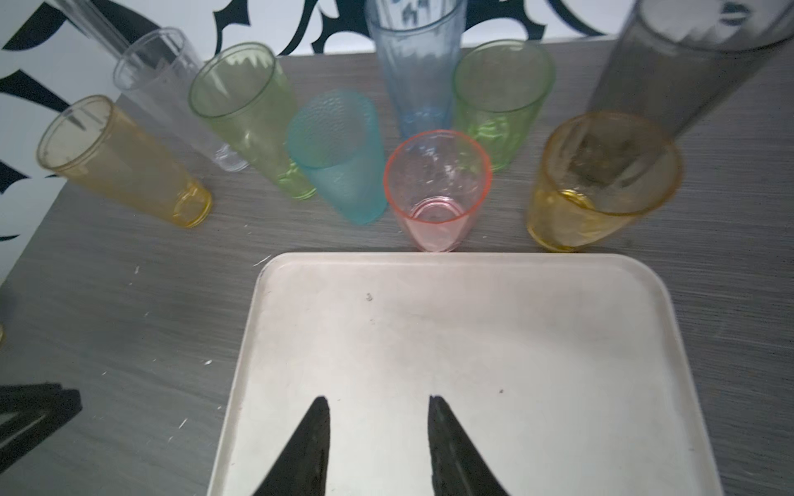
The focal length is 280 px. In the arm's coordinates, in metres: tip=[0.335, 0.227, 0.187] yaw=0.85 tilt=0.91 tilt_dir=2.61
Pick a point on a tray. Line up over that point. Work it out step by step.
Tray: at (494, 335)
Going straight down, the gripper lands at: (435, 393)
Gap right in the image ≈ 0.056 m
Gap up in the image ≈ 0.045 m
Image right, in the arm's axes = (cos(yaw), sin(yaw)) = (cos(0.85), sin(0.85)) = (0.660, 0.751)
Image up, in the arm's axes = (-sin(yaw), cos(yaw)) = (-0.751, 0.660)
Move = gap right × image right + gap up × image up = 0.056 × (0.660, 0.751) + 0.045 × (-0.751, 0.660) = (0.003, 0.072) m
Goal = tip + move = (0.335, 0.227) + (0.003, 0.072) = (0.338, 0.299) m
Distance to move = √(0.003² + 0.072²) = 0.072 m
Lined up already (within 0.02 m)? 0.072 ≥ 0.02, so no
